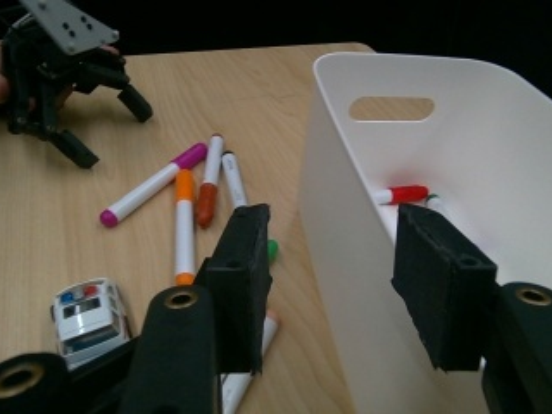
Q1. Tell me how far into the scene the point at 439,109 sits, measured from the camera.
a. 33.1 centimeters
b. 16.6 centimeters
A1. a. 33.1 centimeters

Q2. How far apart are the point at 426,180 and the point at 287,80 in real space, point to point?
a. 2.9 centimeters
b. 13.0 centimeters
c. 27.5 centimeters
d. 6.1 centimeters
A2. c. 27.5 centimeters

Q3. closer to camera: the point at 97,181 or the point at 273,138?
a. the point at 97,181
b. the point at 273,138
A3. a. the point at 97,181

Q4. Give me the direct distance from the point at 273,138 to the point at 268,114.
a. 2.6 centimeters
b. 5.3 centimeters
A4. b. 5.3 centimeters

